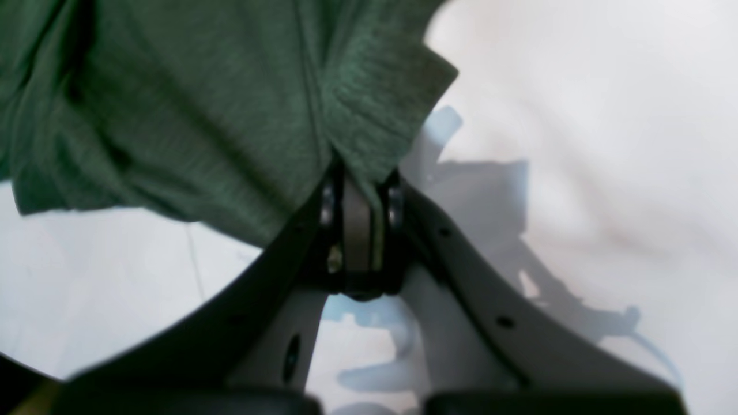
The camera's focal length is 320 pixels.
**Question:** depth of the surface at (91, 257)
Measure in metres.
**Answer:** approx. 0.196 metres

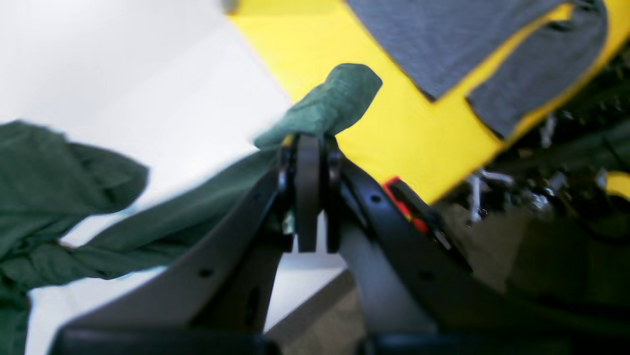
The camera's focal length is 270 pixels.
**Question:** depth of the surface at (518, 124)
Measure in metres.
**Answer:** approx. 0.451 metres

